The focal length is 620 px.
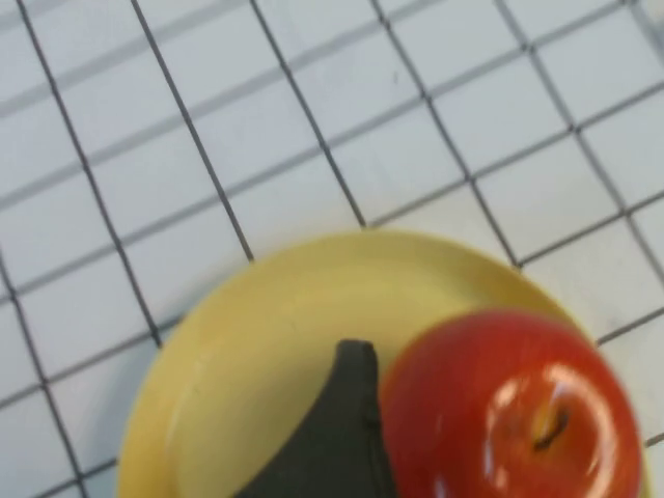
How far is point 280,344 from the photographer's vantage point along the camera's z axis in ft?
0.82

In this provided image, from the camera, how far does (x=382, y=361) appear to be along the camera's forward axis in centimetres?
24.5

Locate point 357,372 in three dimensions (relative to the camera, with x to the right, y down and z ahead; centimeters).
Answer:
(0.5, 1.8, 9.6)

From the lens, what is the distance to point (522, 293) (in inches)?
9.29

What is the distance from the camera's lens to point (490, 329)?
0.531 feet

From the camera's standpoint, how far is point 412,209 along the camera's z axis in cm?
26.3

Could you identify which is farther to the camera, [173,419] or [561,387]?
[173,419]

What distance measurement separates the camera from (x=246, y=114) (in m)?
0.28

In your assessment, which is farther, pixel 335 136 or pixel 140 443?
pixel 335 136

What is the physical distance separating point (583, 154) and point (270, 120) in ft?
0.44

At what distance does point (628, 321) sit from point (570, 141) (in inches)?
3.03

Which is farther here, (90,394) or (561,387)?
(90,394)

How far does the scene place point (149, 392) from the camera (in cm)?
23.8

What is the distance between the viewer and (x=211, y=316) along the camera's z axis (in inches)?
9.64

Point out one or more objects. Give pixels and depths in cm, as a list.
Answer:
- yellow plate [260, 342]: 25.1 cm

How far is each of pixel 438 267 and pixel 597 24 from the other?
0.431 ft

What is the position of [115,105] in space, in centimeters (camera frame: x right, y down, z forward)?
(-9.6, -6.9, 28.5)

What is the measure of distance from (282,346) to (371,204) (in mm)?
70
